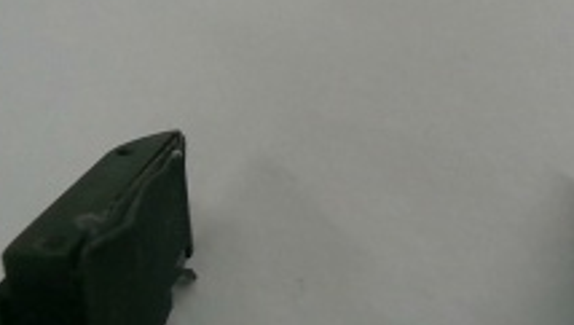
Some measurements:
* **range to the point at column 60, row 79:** 133 mm
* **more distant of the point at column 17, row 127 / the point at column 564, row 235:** The point at column 17, row 127
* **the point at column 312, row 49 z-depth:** 130 mm
